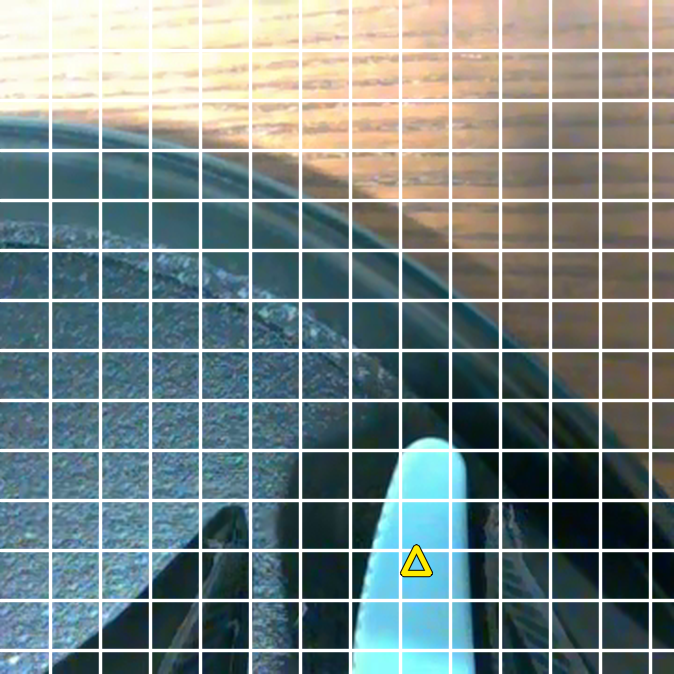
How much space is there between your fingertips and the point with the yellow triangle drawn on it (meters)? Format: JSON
{"value_m": 0.010}
